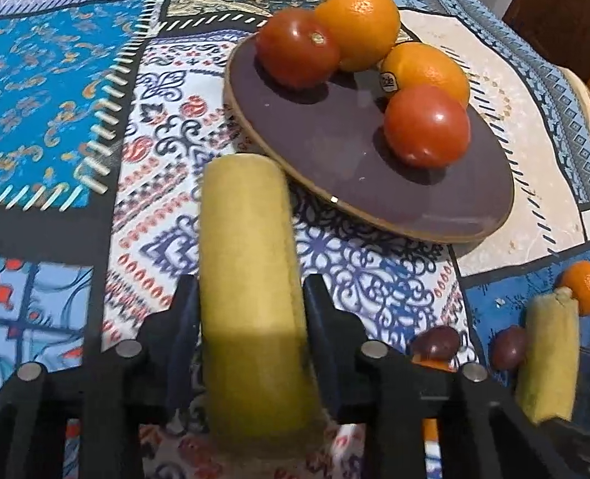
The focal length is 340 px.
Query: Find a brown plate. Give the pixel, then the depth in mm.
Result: (x=342, y=140), 182 mm
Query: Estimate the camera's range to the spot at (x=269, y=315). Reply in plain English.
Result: The range from the camera to the spot at (x=269, y=315) is 102 mm.
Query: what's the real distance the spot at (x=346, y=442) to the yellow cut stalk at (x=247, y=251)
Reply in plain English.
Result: The distance separating the spot at (x=346, y=442) and the yellow cut stalk at (x=247, y=251) is roughly 83 mm.
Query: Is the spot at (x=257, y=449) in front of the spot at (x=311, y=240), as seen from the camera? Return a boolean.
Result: True
